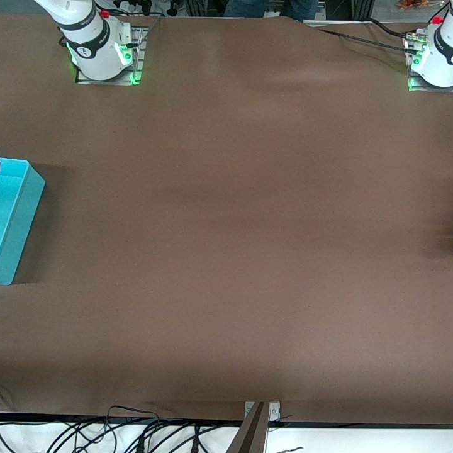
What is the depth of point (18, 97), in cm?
123.9
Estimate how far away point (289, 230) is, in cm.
110.0
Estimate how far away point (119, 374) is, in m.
0.983
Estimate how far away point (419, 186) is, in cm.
114.0
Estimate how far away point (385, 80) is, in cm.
125.4
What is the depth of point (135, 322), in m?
1.023
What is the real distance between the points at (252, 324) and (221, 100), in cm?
66.2
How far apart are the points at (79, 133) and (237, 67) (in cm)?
50.8
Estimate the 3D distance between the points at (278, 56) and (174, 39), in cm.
34.1
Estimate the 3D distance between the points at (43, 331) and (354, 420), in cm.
78.4
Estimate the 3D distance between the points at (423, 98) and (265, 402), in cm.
96.1
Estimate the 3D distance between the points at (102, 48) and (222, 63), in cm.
34.4
